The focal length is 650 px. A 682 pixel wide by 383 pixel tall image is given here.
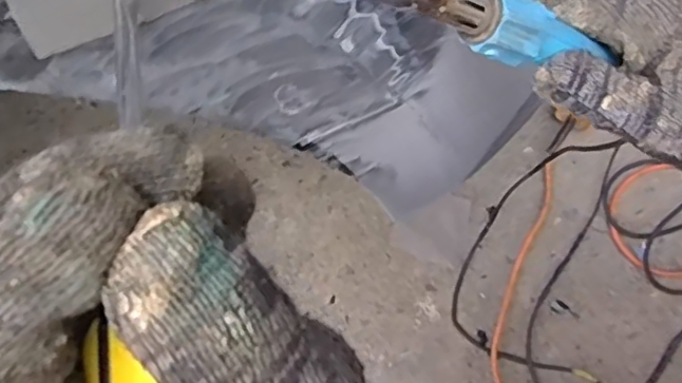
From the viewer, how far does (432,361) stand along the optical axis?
2.675 feet

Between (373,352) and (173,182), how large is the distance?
0.73 m

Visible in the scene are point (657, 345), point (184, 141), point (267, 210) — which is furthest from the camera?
point (267, 210)

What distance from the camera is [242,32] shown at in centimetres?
23.6

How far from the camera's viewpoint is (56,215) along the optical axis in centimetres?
11.5

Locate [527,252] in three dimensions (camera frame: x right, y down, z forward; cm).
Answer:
(24.8, 8.2, 84.0)

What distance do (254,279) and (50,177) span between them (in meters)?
0.04

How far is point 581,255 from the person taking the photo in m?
0.84

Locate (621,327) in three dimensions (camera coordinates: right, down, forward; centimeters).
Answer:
(35.9, 17.6, 79.8)

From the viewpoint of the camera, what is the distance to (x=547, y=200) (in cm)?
86.5

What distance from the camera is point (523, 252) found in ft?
2.76

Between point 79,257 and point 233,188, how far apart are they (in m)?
0.05

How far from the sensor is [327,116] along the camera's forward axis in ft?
1.01

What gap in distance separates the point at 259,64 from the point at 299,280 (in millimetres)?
650

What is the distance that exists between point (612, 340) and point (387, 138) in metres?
0.59

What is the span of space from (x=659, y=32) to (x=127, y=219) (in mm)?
236

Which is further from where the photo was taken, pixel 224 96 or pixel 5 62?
pixel 224 96

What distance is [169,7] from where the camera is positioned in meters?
0.21

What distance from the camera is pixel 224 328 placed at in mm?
120

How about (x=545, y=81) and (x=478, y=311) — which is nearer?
(x=545, y=81)

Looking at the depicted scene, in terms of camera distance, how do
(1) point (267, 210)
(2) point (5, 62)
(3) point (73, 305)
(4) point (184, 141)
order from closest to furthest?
(3) point (73, 305) < (4) point (184, 141) < (2) point (5, 62) < (1) point (267, 210)

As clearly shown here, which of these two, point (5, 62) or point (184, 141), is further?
point (5, 62)

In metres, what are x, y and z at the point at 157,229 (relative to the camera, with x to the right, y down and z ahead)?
(-0.032, 0.007, 0.123)
